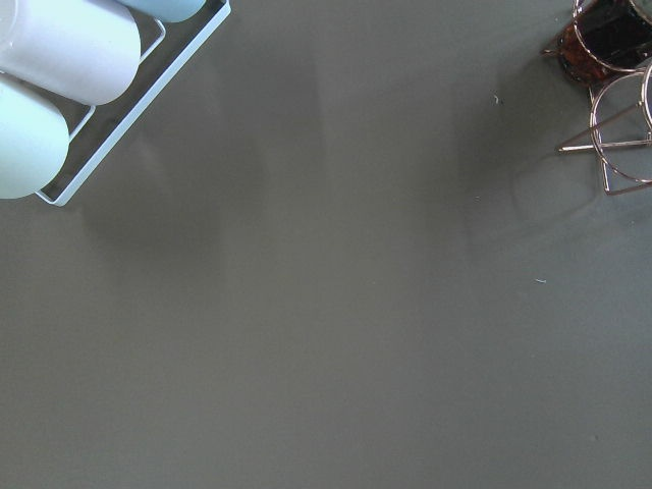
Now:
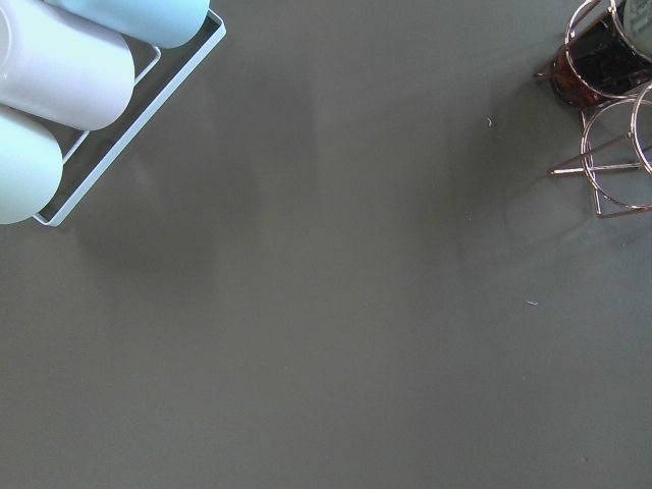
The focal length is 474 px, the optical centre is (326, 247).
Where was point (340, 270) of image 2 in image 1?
[347, 248]
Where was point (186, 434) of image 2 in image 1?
[194, 412]
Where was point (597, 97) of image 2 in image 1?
[605, 71]
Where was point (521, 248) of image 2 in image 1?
[528, 225]
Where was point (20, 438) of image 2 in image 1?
[28, 417]
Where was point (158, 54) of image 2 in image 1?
[163, 30]
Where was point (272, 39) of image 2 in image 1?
[277, 16]
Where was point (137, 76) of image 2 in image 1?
[143, 52]
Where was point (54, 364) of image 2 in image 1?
[61, 343]
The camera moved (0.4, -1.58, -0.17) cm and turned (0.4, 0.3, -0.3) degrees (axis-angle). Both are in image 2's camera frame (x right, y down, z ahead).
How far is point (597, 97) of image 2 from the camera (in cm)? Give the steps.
Match in image 1: (605, 71)
Lens distortion: small
Without the rotation = (605, 71) rotated by (-0.4, -0.3, 0.3) degrees = (602, 77)
Shift in y = 77 − 97 = -20 px
Pixels from centre = 77 − 247 = -170 px
Depth = (focal length × move down − pixels from centre × move ahead) / shift = (474 × (-1.58) − (-170) × (-0.17)) / (-20) = (-748.92 − 28.9) / (-20) = -777.82 / (-20) = 38.9 cm
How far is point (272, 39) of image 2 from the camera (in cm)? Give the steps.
Match in image 1: (277, 16)
Lens distortion: small
Without the rotation = (277, 16) rotated by (-0.4, -0.3, 0.3) degrees = (276, 20)
Shift in y = 20 − 39 = -19 px
Pixels from centre = 20 − 247 = -227 px
Depth = (focal length × move down − pixels from centre × move ahead) / shift = (474 × (-1.58) − (-227) × (-0.17)) / (-19) = (-748.92 − 38.59) / (-19) = -787.51 / (-19) = 41.4 cm
